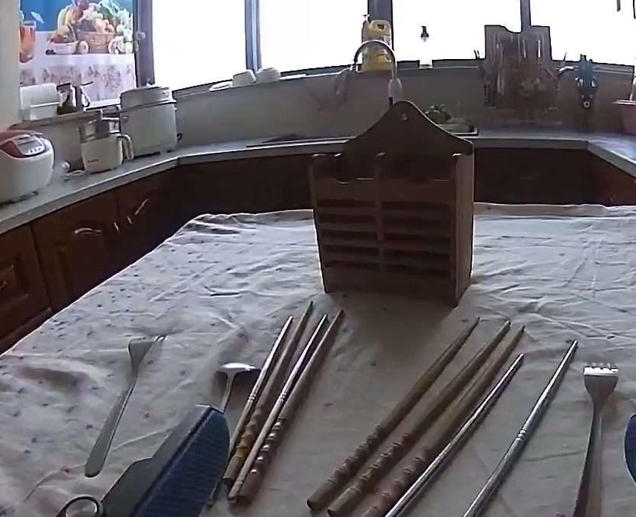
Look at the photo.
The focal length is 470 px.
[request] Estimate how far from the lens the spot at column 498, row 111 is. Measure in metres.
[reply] 1.679 metres
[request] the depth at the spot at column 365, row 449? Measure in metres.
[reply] 0.254 metres
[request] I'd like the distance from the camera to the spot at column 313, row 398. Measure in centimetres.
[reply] 31.5 centimetres
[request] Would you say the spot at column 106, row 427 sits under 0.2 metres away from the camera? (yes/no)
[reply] no
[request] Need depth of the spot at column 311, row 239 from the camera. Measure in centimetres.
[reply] 65.9 centimetres
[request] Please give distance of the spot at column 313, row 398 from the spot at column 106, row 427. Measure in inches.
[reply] 6.1 inches
